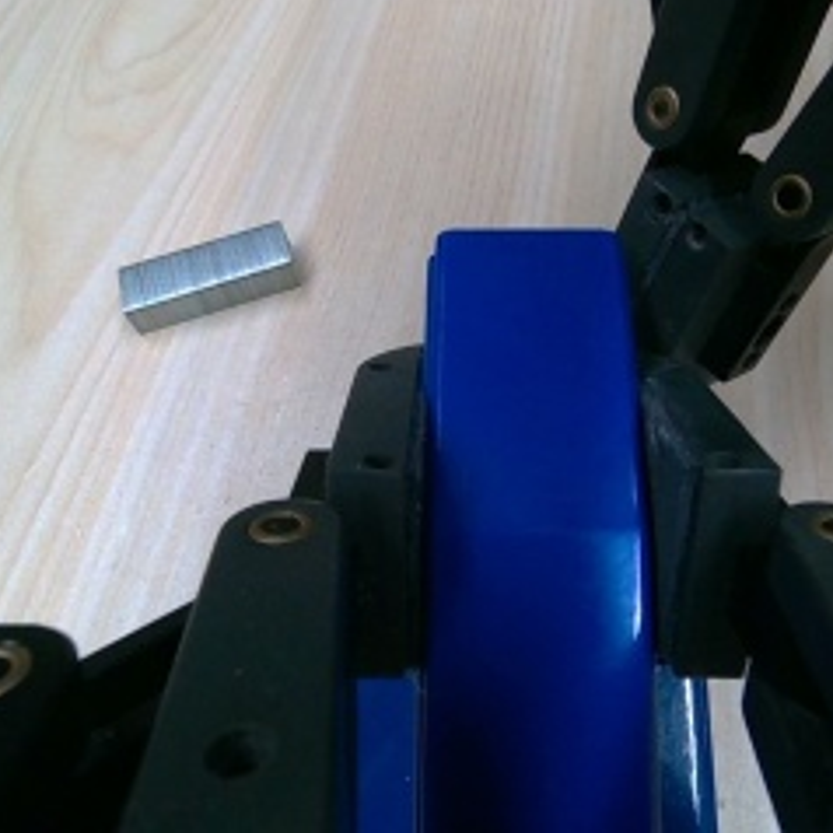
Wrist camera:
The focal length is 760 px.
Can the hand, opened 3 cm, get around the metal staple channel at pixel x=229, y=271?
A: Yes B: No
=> A
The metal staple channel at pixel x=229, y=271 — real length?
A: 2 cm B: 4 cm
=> B
